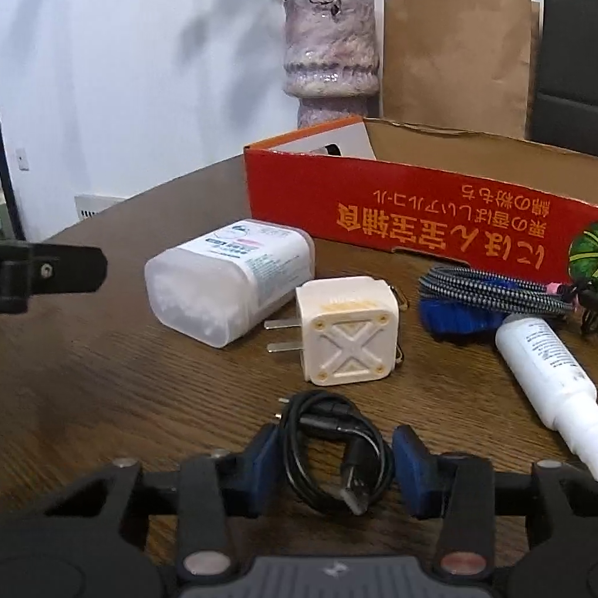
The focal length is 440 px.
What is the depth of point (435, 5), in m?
0.436
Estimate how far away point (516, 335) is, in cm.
19.6
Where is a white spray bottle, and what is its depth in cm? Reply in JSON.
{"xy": [553, 372], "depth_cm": 17.0}
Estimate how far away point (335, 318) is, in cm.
18.3
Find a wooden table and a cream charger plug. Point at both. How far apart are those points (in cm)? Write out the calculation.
Wooden table: at (71, 408), depth ≈ 18.7 cm
Cream charger plug: at (344, 330), depth ≈ 18.7 cm
Difference in the image plane ≈ 14.1 cm
Depth difference = 18.7 − 18.7 = 0.0 cm
Total distance = √(difference in the image plane² + depth difference²) = √(14.1² + 0.0²) = 14.1 cm
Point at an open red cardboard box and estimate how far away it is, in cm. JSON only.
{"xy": [453, 213], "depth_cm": 27.7}
